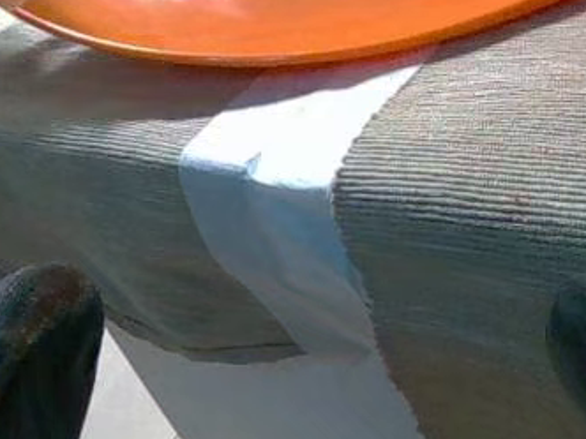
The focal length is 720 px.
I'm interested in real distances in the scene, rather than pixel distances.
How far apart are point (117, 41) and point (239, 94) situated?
47mm

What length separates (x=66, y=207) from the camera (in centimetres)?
21.9

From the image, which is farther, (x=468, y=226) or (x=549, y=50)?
(x=549, y=50)

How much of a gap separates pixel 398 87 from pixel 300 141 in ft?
0.090

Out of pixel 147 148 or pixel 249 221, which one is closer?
pixel 249 221

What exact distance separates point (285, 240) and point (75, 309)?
7.3 cm

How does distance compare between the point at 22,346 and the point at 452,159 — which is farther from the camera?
the point at 452,159

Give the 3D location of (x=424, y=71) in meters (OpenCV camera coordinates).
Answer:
(0.032, -0.036, 0.176)

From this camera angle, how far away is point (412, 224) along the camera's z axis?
5.35 inches

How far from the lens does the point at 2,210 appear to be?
25.1 centimetres

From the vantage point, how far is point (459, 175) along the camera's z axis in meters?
0.139

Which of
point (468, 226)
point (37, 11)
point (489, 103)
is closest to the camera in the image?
point (468, 226)

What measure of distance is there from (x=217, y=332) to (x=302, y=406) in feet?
0.181

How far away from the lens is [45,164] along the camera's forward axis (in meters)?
0.214

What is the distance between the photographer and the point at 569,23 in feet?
0.565

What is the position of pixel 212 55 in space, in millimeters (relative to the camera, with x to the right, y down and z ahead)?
(-22, -45, 198)

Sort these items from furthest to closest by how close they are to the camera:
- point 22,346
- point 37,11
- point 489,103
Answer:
1. point 37,11
2. point 489,103
3. point 22,346

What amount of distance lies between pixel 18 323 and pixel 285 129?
10.7 centimetres

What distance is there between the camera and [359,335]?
173mm

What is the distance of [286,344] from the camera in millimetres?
206

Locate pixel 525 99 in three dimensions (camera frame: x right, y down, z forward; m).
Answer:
(0.049, -0.025, 0.152)

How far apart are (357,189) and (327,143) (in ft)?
0.067

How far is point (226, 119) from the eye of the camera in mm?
190
